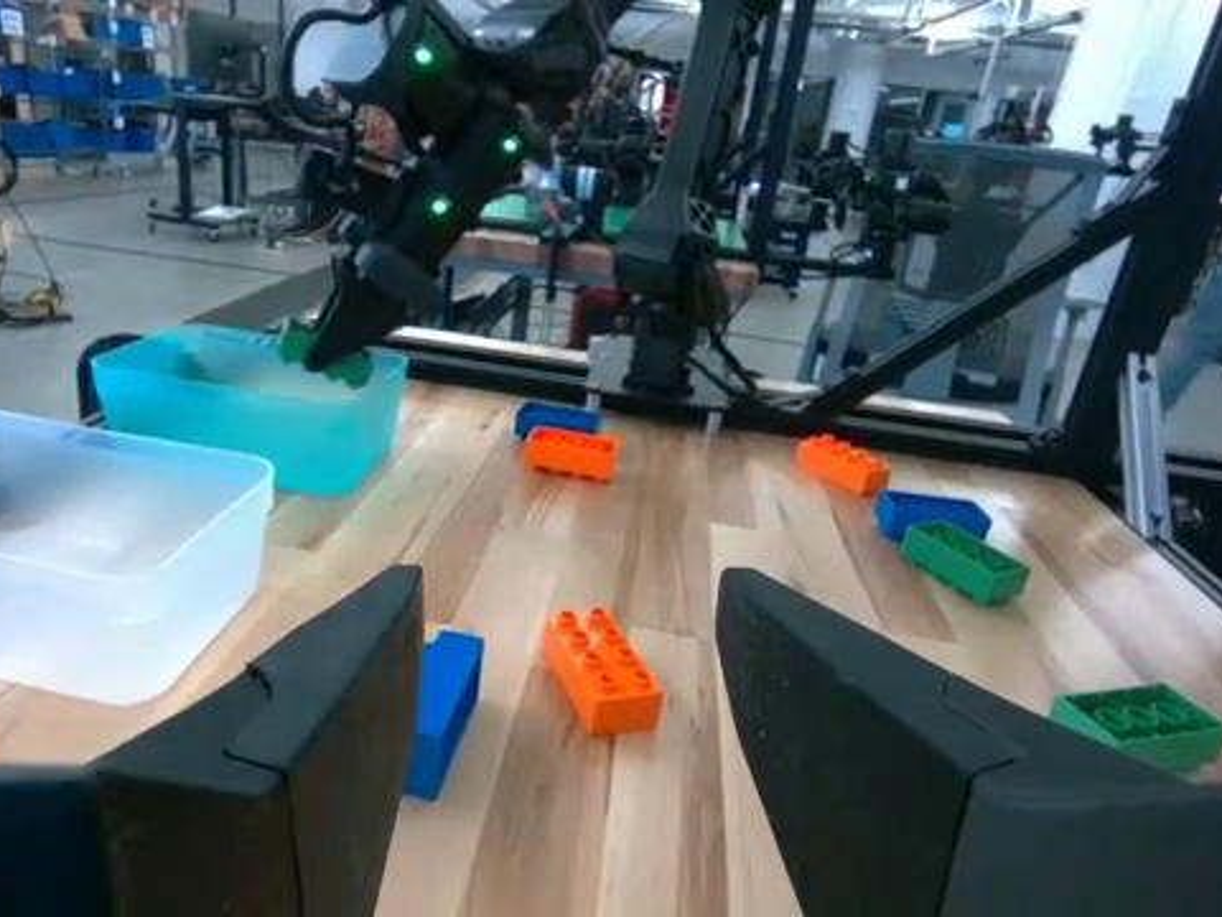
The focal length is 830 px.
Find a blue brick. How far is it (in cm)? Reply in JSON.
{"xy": [540, 416], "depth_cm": 66.3}
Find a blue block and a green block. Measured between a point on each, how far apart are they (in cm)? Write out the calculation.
Blue block: pixel (449, 673), depth ≈ 33.1 cm
Green block: pixel (1146, 722), depth ≈ 36.0 cm
Difference across the image ≈ 30.7 cm
Depth difference = 36.0 - 33.1 = 2.9 cm
Straight-line distance = √(difference across the image² + depth difference²) = √(30.7² + 2.9²) = 30.8 cm
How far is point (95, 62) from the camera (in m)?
4.277
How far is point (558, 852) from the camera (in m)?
0.298
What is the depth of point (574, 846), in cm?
30.0
